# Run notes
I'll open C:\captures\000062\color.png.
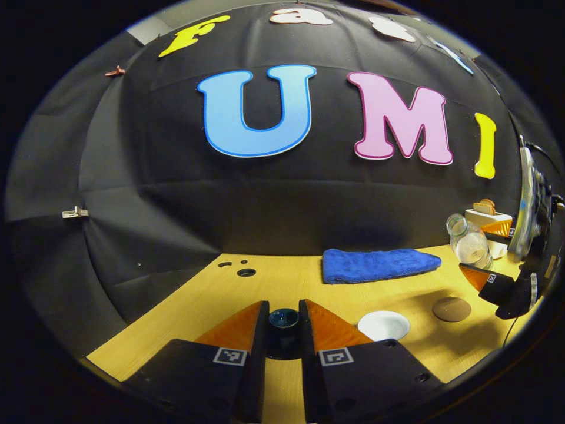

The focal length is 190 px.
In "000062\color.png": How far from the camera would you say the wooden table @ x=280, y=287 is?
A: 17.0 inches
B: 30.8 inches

A

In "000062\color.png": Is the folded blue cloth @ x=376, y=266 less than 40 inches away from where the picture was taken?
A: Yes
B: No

A

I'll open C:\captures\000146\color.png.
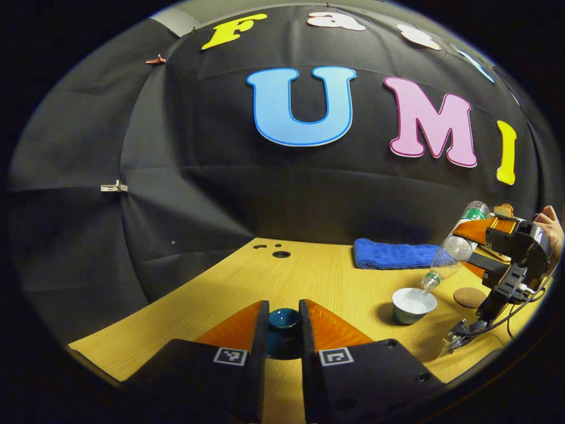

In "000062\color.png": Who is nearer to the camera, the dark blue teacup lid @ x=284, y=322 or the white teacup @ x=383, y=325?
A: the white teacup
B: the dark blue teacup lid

B

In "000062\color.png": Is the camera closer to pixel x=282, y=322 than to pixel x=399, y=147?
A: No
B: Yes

B

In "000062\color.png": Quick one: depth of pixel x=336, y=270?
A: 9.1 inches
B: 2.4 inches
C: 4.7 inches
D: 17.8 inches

D

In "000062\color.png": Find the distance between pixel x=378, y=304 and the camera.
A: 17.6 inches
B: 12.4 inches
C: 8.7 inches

B

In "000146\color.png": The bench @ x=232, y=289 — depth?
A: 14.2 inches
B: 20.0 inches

A

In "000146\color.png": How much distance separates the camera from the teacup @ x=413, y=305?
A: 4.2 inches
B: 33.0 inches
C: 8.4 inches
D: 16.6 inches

C

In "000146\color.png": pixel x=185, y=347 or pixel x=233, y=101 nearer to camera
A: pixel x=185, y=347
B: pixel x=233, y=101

A

